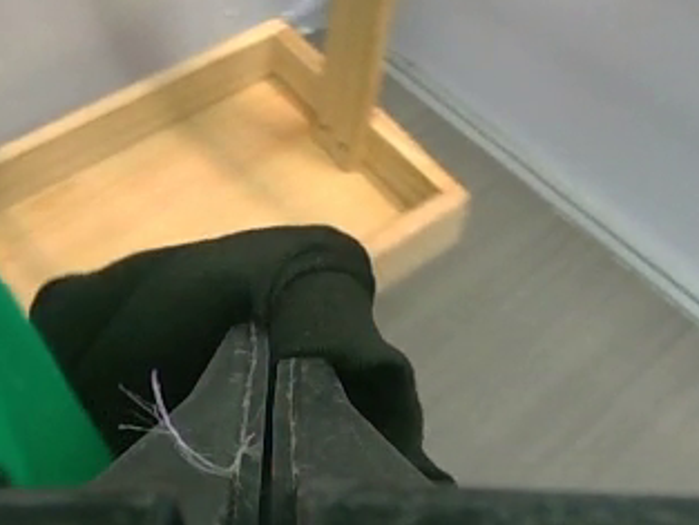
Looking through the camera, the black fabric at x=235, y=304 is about 13.9 centimeters away.
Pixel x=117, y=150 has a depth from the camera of 68.4 centimeters.
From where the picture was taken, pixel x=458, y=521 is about 3.5 centimeters away.
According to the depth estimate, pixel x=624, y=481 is 56.7 centimeters from the camera.
